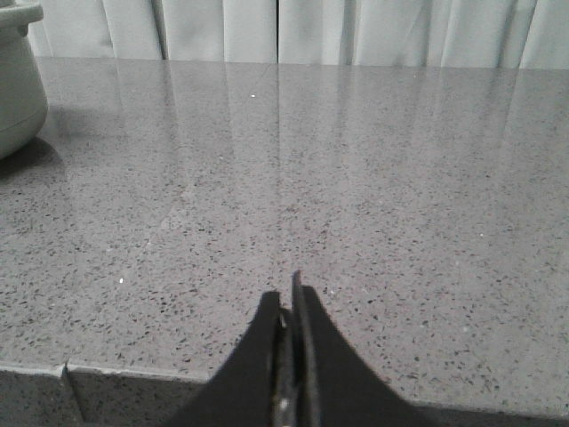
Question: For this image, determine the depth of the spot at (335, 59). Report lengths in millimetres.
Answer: The spot at (335, 59) sits about 727 mm away.

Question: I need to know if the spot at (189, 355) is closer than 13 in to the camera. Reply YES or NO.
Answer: YES.

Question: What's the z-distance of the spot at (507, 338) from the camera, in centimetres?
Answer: Estimated at 21 cm.

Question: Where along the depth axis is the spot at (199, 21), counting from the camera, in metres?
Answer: About 0.73 m.

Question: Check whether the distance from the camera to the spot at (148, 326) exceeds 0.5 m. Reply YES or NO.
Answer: NO.

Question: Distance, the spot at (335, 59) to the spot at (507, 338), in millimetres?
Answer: Somewhere around 601 mm.

